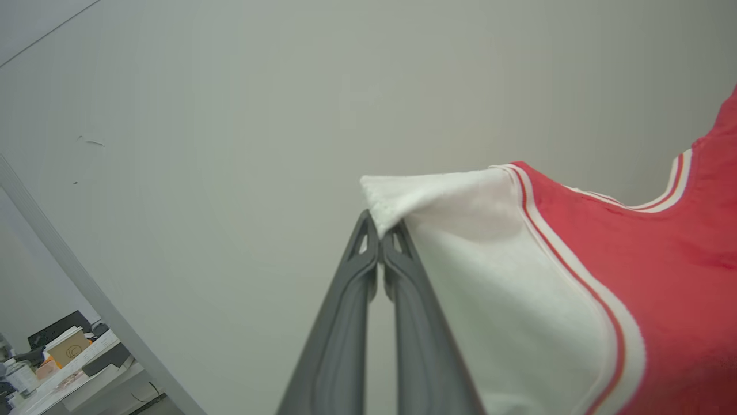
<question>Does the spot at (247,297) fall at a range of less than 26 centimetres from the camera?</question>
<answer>no</answer>
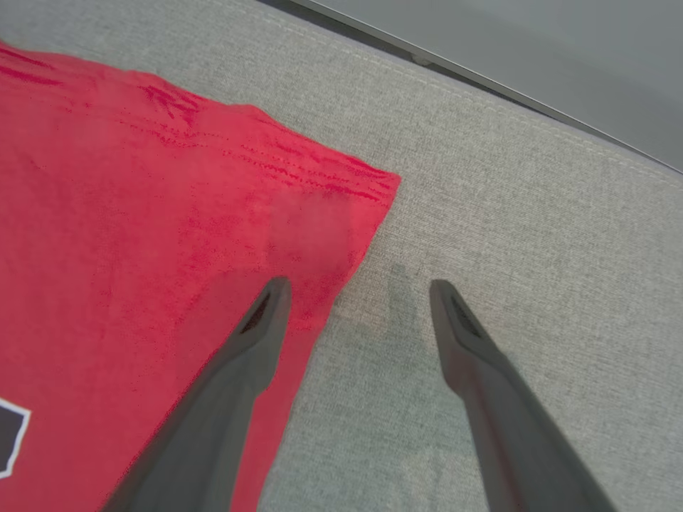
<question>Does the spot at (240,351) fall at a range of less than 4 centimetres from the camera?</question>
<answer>no</answer>
